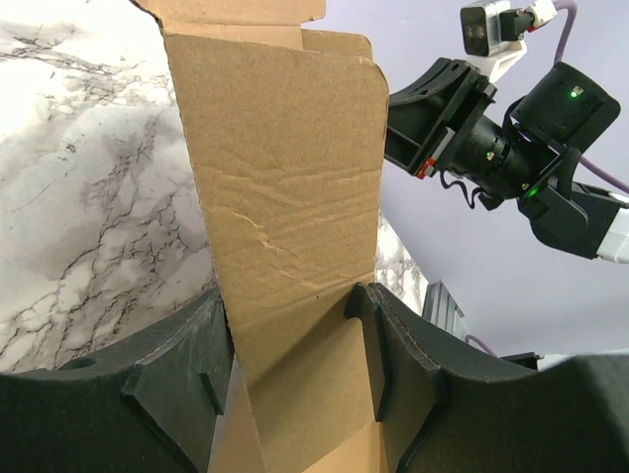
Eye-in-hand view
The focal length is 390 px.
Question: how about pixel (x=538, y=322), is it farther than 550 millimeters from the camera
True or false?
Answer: true

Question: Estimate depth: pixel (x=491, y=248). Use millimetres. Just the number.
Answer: 704

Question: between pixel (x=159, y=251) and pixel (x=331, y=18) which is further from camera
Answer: pixel (x=331, y=18)

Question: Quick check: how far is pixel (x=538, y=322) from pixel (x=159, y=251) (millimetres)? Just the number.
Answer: 715

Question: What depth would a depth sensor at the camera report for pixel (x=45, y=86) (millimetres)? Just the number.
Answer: 288

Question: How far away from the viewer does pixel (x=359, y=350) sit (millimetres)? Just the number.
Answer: 151

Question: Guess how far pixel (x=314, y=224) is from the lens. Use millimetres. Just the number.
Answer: 122

